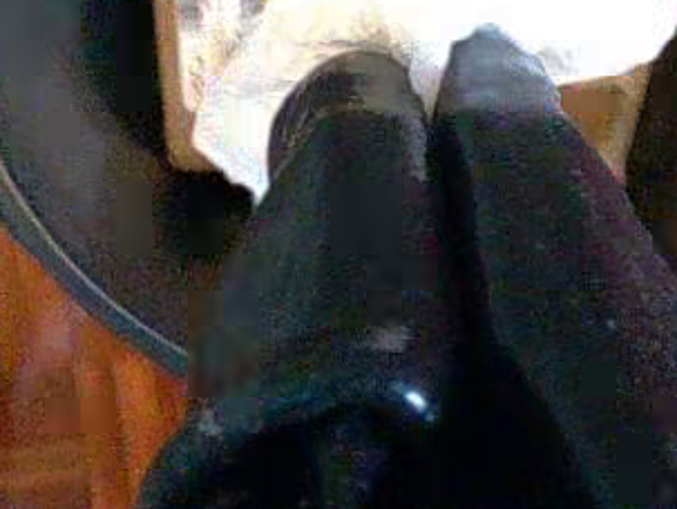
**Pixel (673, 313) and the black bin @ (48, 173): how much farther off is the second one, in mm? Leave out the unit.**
242

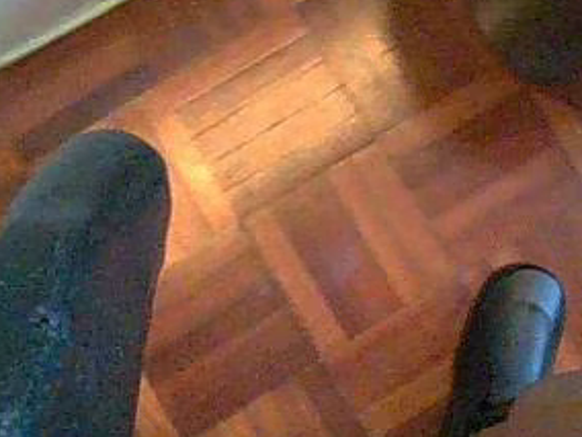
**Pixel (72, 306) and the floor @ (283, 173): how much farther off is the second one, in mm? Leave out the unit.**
576

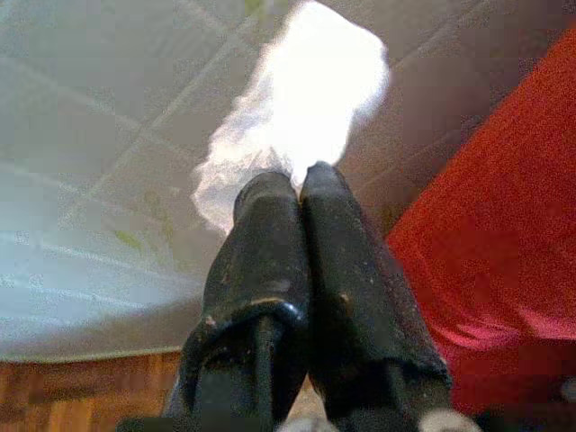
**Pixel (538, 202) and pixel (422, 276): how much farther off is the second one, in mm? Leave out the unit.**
89

